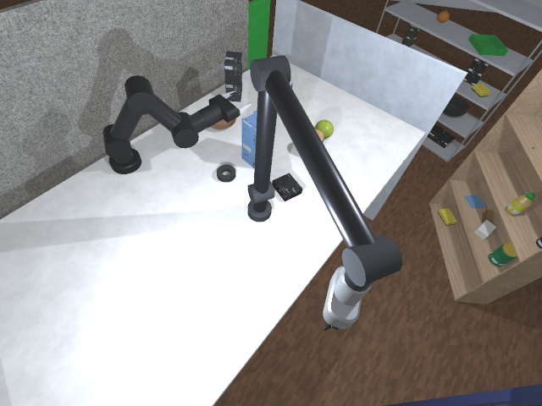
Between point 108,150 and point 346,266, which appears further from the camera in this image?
point 108,150

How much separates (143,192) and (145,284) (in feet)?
1.06

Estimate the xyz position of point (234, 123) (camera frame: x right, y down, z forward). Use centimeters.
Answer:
(-14.5, -31.4, 123.7)

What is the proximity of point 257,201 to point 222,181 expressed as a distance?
0.23 meters

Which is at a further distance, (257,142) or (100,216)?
(100,216)

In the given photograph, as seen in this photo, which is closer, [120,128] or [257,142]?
[257,142]

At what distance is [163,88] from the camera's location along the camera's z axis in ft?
4.60

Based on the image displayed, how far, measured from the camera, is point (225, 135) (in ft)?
4.02

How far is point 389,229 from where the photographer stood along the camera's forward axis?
1.86 m

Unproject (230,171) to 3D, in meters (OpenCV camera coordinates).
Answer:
(-0.140, -0.111, 1.101)

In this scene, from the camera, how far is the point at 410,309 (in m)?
1.59

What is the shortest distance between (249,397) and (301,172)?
3.176 feet

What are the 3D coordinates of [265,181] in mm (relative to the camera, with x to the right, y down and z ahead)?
(-15, -59, 868)

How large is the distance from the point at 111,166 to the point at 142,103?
0.28 metres

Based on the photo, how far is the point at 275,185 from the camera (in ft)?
3.52

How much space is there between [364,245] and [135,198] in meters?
0.82

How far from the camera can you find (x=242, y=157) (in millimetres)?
1157

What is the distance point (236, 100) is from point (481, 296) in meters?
1.50

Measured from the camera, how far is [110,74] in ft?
3.84

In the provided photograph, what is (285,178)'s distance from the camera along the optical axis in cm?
108.6

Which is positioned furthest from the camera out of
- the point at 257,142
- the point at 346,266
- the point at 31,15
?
the point at 31,15

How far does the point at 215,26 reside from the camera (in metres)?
1.44

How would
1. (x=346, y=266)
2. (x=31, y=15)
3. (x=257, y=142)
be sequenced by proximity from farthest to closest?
(x=31, y=15)
(x=257, y=142)
(x=346, y=266)
